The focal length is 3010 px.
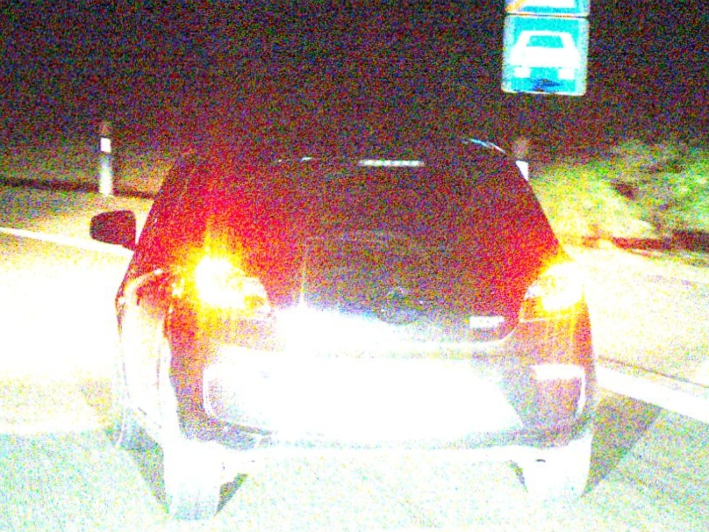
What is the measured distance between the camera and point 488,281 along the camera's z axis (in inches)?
404

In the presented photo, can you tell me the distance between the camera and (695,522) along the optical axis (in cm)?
1127

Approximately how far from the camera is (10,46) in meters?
76.5

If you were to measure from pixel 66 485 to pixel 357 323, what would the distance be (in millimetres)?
3007

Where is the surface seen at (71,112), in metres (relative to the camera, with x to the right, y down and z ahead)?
(-5.89, -3.17, 62.90)

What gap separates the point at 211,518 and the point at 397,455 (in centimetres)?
78

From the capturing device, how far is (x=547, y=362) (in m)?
10.2

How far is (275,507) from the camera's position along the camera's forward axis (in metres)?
10.6

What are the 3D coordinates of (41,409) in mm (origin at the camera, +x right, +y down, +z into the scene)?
(-1662, 758, 16104)

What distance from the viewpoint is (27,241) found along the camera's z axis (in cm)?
3131

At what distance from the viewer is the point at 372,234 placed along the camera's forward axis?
10432 millimetres

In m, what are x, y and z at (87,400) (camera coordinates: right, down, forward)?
(-1.45, 0.72, 16.40)

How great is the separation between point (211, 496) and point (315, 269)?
1077 mm

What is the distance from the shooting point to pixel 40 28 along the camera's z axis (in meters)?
79.7

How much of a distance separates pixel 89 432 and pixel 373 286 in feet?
16.1

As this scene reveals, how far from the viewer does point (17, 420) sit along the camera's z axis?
51.2 feet

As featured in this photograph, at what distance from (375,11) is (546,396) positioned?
33534 mm
